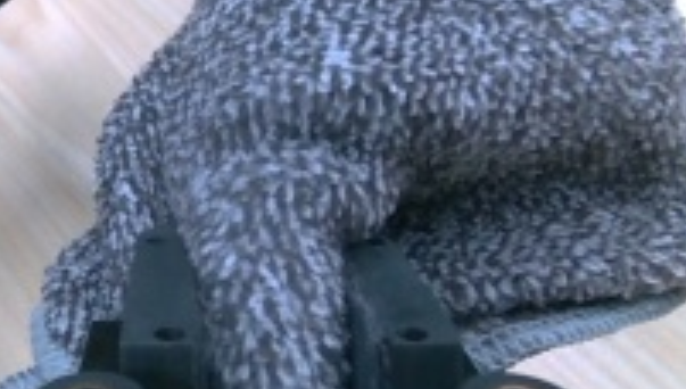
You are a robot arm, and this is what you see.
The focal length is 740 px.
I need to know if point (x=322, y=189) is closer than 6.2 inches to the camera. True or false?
True
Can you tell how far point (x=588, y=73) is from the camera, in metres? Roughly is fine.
Approximately 0.09 metres.
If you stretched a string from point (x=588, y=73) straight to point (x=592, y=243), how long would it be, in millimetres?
About 26 millimetres.
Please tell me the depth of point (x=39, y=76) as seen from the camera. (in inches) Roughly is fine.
That's 11 inches.
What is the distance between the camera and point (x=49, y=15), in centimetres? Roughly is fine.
It's 30 centimetres away.
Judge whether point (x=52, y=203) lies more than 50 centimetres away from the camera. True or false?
False
